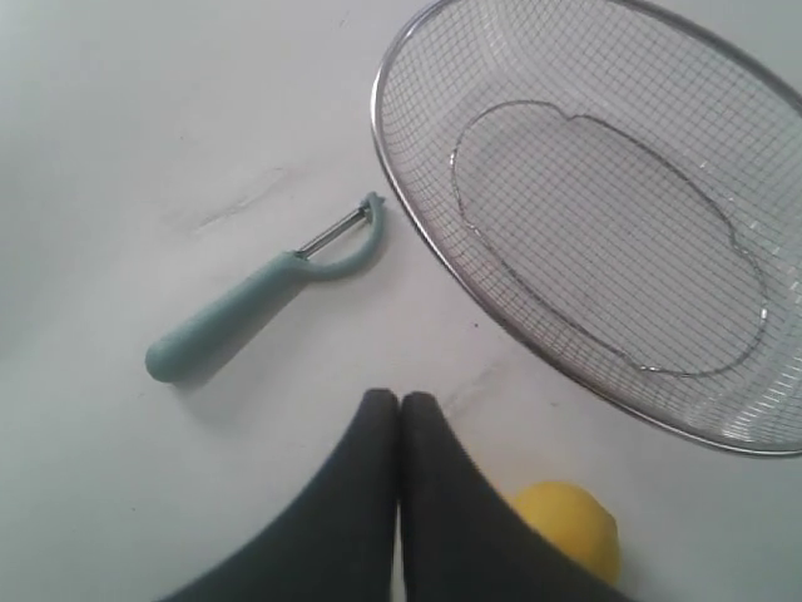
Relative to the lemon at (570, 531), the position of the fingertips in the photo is higher.
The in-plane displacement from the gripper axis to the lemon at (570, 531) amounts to 7.4 cm right and 12.5 cm down.
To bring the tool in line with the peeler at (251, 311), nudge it left.
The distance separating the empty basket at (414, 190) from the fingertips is 23.6 cm.
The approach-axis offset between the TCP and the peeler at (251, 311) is 22.2 cm.
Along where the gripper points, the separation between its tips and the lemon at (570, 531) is 11.3 cm.
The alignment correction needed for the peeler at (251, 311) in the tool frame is 8.3 cm left and 6.9 cm down.
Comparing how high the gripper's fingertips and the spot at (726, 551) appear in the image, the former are higher.
